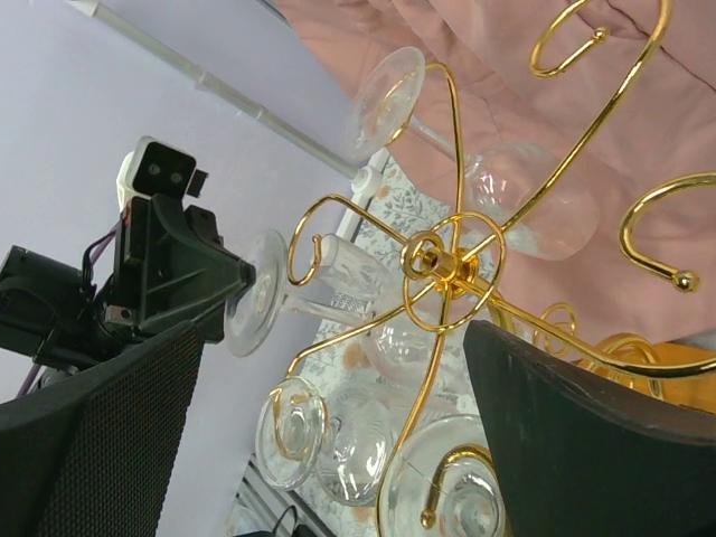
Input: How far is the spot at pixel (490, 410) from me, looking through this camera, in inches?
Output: About 5.1 inches.
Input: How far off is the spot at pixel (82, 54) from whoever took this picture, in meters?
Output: About 0.644 meters.
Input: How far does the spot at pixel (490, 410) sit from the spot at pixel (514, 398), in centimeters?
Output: About 1.9 centimeters.
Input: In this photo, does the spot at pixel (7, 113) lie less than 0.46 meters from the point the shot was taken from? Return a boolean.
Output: False
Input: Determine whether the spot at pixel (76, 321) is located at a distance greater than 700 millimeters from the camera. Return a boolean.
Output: False
